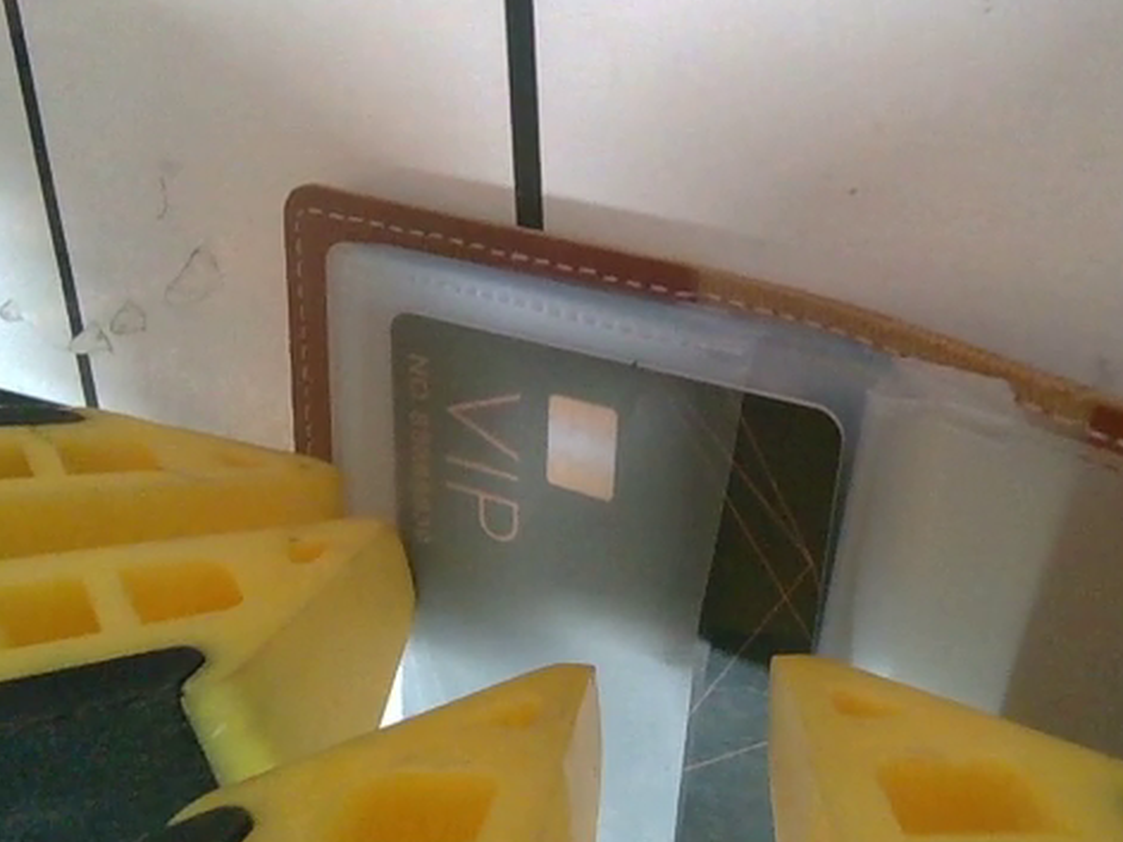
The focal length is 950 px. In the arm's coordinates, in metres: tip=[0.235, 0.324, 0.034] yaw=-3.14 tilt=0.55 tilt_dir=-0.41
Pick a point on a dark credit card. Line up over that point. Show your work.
Dark credit card: at (616, 497)
Going straight down, the gripper lands at: (736, 651)
Gap right in the picture ~ -0.014 m
Gap up in the picture ~ 0.016 m
Picture right, in the arm's axes = (cos(yaw), sin(yaw)) = (cos(-3.14), sin(-3.14)) = (-1.000, -0.002)
Picture up, in the arm's axes = (-sin(yaw), cos(yaw)) = (0.002, -1.000)
Move = gap right * picture right + gap up * picture up = -0.014 * (-1.000, -0.002) + 0.016 * (0.002, -1.000) = (0.014, -0.016) m
New position = tip + move = (0.235, 0.324) + (0.014, -0.016) = (0.249, 0.308) m
Distance to move = sqrt(0.014**2 + (-0.016)**2) = 0.021 m
Already lined up (within 0.02 m)? 0.021 >= 0.02, so no
